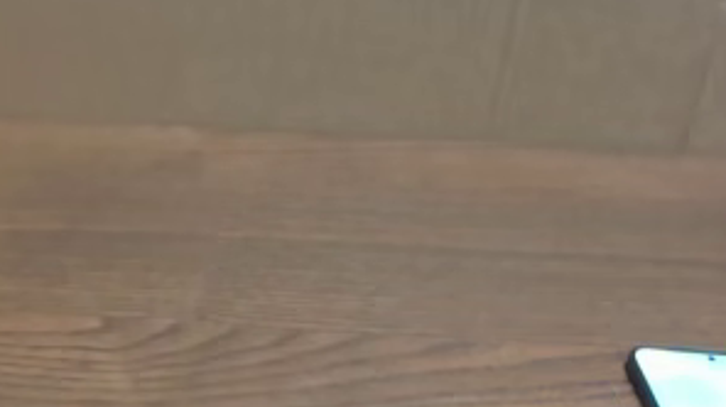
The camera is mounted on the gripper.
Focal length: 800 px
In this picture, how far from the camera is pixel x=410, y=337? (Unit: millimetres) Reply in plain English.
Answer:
The estimated depth of pixel x=410, y=337 from the camera is 406 millimetres.
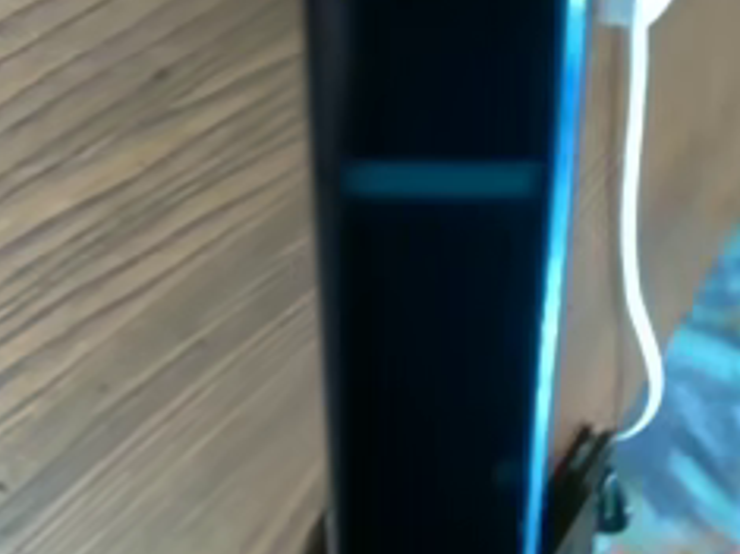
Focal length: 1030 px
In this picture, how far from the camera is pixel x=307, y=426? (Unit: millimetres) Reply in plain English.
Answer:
The estimated depth of pixel x=307, y=426 from the camera is 380 millimetres.
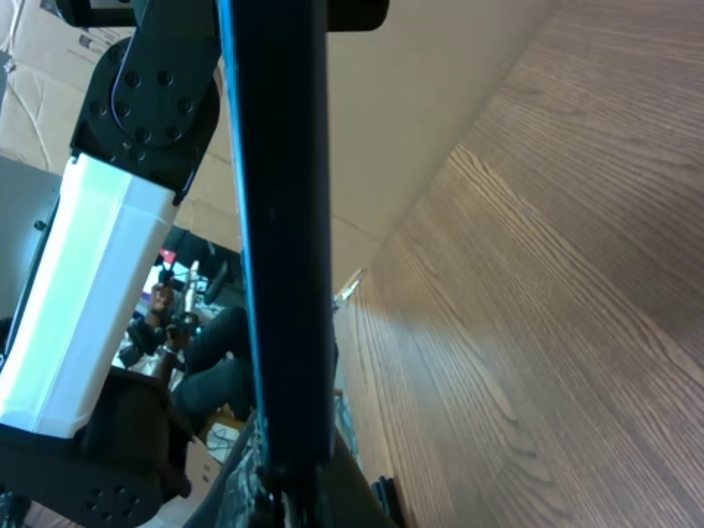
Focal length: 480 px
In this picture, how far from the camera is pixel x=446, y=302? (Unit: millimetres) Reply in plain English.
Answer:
The estimated depth of pixel x=446, y=302 from the camera is 696 millimetres.
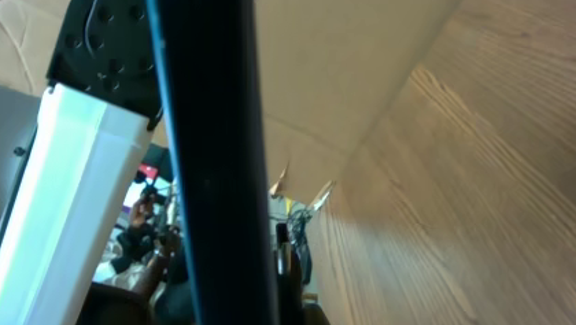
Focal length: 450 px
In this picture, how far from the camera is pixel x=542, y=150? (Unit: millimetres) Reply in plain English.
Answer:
The estimated depth of pixel x=542, y=150 from the camera is 497 millimetres.
